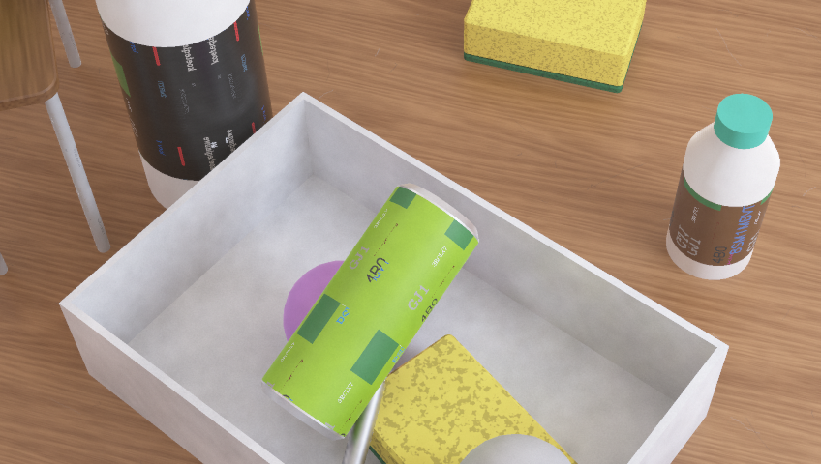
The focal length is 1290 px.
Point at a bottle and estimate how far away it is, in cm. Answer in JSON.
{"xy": [723, 190], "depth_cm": 72.5}
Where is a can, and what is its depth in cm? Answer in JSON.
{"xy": [370, 310], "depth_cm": 65.3}
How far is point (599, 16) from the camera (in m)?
0.879
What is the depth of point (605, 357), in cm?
75.6
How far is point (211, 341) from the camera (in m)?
0.769
